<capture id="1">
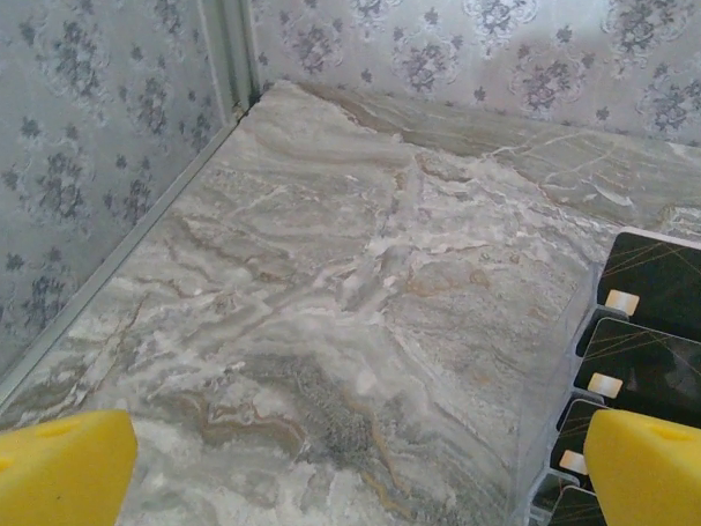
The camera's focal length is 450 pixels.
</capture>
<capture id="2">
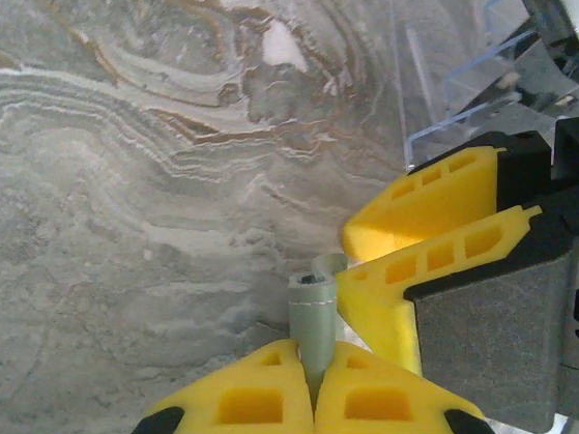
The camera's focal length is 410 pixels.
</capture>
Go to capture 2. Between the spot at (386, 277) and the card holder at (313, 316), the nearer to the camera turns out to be the card holder at (313, 316).
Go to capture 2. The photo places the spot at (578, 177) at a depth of 116 millimetres.
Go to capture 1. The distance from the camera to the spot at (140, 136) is 376 millimetres.
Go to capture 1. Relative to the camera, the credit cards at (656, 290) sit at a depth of 175 millimetres.
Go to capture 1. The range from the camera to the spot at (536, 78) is 420 millimetres.
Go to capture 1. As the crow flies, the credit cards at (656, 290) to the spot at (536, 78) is 311 millimetres.
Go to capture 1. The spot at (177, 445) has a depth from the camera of 229 millimetres.
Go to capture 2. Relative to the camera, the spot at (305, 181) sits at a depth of 151 millimetres.
